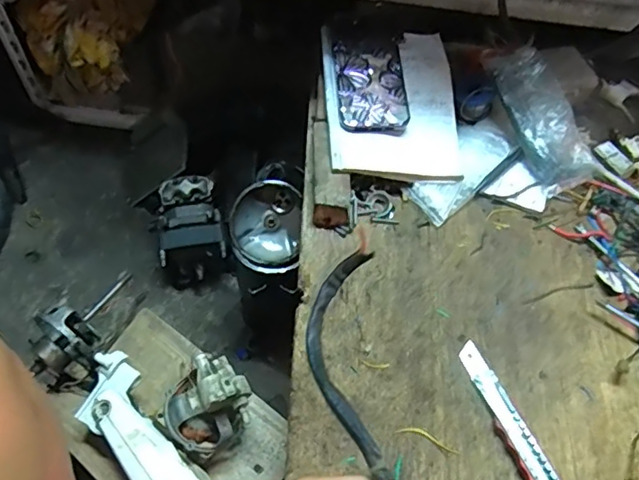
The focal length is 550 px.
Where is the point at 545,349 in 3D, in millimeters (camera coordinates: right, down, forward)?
(221, 107, 535)

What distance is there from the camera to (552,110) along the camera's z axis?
0.66m

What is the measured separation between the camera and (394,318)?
54.8 centimetres

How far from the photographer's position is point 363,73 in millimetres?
645

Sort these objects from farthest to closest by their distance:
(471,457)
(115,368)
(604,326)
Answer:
(115,368) > (604,326) > (471,457)

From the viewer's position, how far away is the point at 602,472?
1.563 feet

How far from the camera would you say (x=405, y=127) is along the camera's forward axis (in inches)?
24.84

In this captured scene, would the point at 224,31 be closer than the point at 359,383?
No

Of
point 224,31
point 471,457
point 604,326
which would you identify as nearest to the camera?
point 471,457

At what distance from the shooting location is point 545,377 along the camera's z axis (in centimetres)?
52.0

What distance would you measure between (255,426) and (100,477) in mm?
181

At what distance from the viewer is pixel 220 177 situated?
0.95m

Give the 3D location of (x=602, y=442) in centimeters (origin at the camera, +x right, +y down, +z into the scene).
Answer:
(25.4, 18.1, 49.0)

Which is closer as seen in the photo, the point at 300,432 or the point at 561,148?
the point at 300,432

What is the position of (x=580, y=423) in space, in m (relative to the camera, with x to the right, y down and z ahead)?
(0.238, 0.167, 0.499)

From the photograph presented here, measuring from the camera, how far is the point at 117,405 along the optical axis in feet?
1.92

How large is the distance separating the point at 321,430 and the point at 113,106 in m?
0.76

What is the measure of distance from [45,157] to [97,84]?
0.682ft

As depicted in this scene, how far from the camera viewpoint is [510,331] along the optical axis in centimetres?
54.6

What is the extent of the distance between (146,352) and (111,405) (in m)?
0.11

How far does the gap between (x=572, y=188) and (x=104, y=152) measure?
81.5 centimetres

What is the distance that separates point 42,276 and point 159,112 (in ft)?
1.13
